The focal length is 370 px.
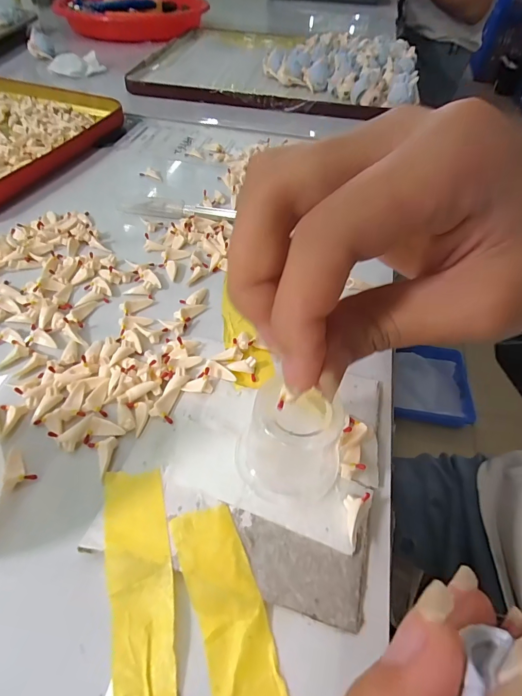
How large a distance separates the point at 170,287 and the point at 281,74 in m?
0.327

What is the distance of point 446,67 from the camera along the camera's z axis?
1.094 metres

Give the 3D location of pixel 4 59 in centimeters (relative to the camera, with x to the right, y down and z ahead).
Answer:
(-32.8, -36.9, 45.6)

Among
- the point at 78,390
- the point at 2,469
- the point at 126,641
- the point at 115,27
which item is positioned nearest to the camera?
the point at 126,641

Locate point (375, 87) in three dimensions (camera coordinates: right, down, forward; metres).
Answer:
(0.109, -0.249, 0.343)

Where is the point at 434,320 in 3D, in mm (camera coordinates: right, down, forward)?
(49, -8, 103)

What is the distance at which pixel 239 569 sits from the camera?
4.62 inches

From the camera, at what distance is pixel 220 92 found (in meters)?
0.354

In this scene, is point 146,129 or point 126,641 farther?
point 146,129

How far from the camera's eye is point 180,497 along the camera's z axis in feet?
0.425

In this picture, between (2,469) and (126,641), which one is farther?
(2,469)

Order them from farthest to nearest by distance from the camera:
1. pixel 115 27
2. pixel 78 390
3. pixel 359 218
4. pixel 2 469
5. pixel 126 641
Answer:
pixel 115 27 → pixel 78 390 → pixel 2 469 → pixel 126 641 → pixel 359 218

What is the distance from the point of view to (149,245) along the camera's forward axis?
21.7 centimetres

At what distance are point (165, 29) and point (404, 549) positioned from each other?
0.659 metres

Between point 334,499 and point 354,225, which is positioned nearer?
point 354,225

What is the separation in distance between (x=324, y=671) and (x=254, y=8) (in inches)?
43.57

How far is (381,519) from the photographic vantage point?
0.132 meters

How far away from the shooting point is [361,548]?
0.124m

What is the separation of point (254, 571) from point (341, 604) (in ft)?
0.091

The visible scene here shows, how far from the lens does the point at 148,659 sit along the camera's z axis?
0.350ft

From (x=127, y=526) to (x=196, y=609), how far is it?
3.3cm

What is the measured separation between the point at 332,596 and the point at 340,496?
2.9 centimetres

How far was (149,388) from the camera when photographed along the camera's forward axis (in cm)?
15.5
